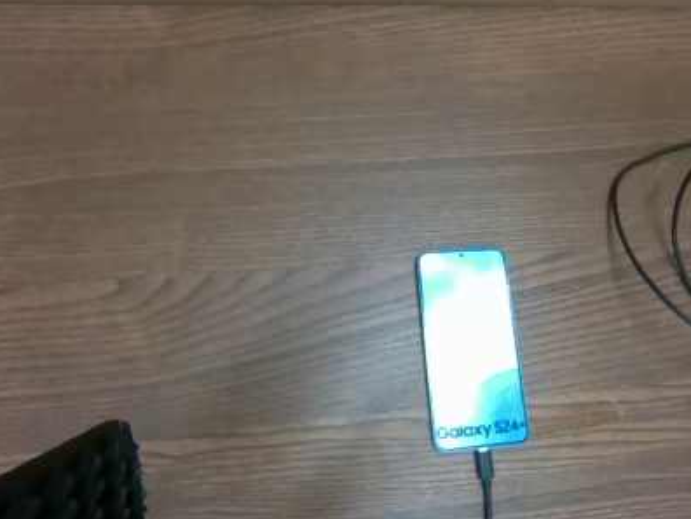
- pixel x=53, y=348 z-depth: 18 in.
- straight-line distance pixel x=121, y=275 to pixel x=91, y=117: 6 in.
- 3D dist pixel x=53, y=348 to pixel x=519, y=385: 14 in.
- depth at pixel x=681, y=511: 17 in.
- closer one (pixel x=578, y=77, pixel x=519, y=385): Pixel x=519, y=385.
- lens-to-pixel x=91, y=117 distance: 20 in.
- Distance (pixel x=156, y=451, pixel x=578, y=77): 19 in.
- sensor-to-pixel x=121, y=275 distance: 18 in.
